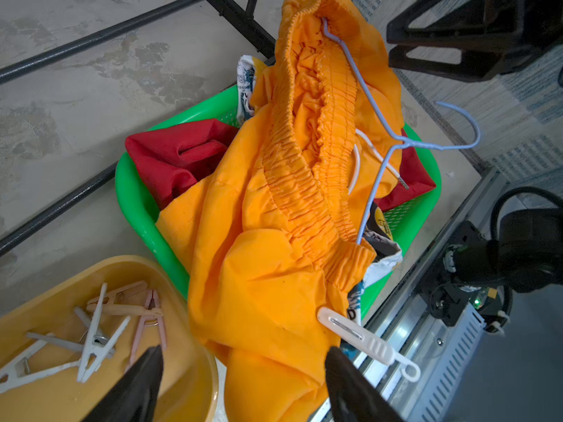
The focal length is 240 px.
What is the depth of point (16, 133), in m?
0.275
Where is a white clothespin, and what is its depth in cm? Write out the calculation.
Location: (17, 370)
Opposite edges: (19, 353), (30, 382)
Span in pixels = sqrt((30 - 19)**2 + (382 - 353)**2) = 31 px
Actual span ~ 2.6 cm
Distance = focal length * actual span / span in pixels = 240 * 2.6 / 31 = 20.1 cm
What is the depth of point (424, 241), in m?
0.394
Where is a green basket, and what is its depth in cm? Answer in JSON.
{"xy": [406, 218], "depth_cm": 28.3}
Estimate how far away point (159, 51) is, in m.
0.359
